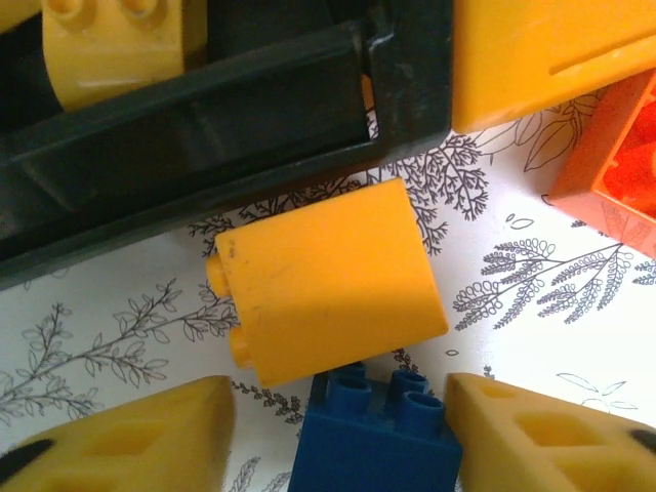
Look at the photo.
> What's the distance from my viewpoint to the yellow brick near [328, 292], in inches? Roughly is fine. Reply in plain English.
From the lens, the yellow brick near [328, 292] is about 3 in away.
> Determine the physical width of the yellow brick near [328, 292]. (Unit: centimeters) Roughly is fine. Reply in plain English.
The span of the yellow brick near [328, 292] from edge to edge is 4 cm.
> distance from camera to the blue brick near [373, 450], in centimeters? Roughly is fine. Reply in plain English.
Relative to the camera, the blue brick near [373, 450] sits at a depth of 8 cm.
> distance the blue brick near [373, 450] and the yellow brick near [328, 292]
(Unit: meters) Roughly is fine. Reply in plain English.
The straight-line distance between the blue brick near [373, 450] and the yellow brick near [328, 292] is 0.03 m.
